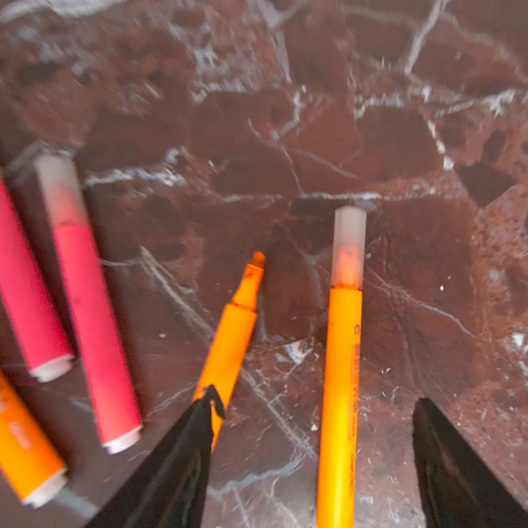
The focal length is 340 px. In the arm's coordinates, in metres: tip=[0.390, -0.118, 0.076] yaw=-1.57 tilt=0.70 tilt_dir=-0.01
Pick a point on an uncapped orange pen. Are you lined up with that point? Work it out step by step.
Uncapped orange pen: at (237, 334)
Spot straight below the gripper: (308, 377)
Gap right in the image ≈ -0.031 m
Gap up in the image ≈ 0.019 m
Image right, in the arm's axes = (cos(yaw), sin(yaw)) = (cos(-1.57), sin(-1.57)) = (0.001, -1.000)
Image up, in the arm's axes = (-sin(yaw), cos(yaw)) = (1.000, 0.001)
Move = gap right * image right + gap up * image up = -0.031 * (0.001, -1.000) + 0.019 * (1.000, 0.001) = (0.019, 0.031) m
New position = tip + move = (0.390, -0.118) + (0.019, 0.031) = (0.409, -0.087) m
Distance to move = sqrt(0.019^2 + 0.031^2) = 0.036 m
Lined up (within 0.02 m)? 0.036 >= 0.02, so no
